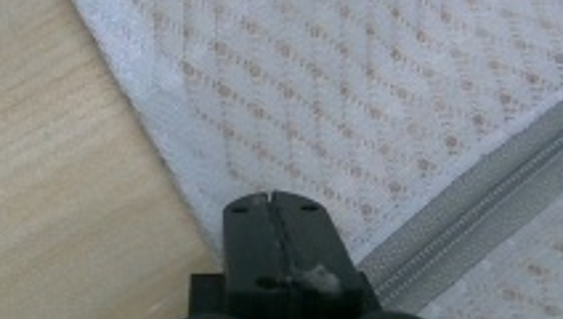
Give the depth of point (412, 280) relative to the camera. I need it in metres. 0.116
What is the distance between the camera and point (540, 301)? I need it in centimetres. 12.5
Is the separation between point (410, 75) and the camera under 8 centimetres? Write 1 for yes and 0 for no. 0
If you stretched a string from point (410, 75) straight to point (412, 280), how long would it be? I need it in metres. 0.042
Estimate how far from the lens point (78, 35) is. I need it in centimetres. 11.3
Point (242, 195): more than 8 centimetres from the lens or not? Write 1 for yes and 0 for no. 1
